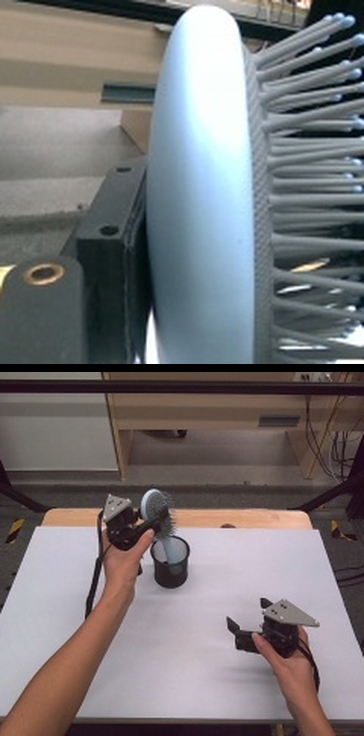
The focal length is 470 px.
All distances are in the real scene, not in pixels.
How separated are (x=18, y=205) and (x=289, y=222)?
4.850ft

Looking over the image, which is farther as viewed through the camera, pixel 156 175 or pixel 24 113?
pixel 24 113

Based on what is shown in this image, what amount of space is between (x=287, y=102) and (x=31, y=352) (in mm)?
66

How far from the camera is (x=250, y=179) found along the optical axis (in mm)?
75

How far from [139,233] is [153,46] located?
1369 mm

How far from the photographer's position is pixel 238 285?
7.1 cm

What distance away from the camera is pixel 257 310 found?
0.237 ft

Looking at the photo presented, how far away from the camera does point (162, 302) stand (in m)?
0.08

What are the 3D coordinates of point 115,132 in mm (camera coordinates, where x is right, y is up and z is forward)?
(-293, 220, 2078)

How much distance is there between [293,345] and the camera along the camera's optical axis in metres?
0.08

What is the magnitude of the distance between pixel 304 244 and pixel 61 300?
1.68 inches

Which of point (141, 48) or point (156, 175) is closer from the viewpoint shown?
point (156, 175)

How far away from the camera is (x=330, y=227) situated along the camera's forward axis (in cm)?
8.8

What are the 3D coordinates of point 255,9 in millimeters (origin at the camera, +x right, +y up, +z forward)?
(224, 526, 1402)

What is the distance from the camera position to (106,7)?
926mm

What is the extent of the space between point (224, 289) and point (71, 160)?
1.76m

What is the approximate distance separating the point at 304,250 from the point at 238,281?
0.02 meters

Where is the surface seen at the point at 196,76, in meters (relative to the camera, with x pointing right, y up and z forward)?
(0.003, 0.018, 0.080)

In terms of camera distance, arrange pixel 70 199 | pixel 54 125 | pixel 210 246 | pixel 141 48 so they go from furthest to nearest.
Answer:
pixel 54 125
pixel 70 199
pixel 141 48
pixel 210 246

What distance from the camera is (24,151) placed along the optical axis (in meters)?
1.75

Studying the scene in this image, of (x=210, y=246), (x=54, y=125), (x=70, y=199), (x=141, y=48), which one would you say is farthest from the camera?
(x=54, y=125)

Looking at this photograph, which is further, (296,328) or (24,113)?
(24,113)

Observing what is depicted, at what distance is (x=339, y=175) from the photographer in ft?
0.30
